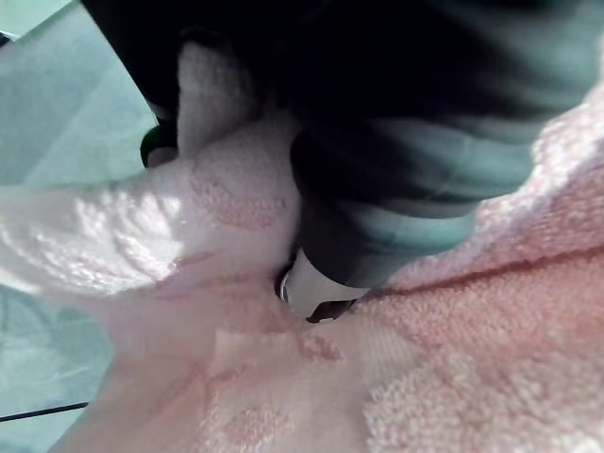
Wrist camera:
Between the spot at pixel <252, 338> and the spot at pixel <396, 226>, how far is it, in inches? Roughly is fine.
5 in

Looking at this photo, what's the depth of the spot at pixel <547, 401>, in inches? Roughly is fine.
4 in

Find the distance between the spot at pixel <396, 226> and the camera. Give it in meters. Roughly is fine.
0.07 m

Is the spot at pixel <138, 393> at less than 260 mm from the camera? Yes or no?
yes

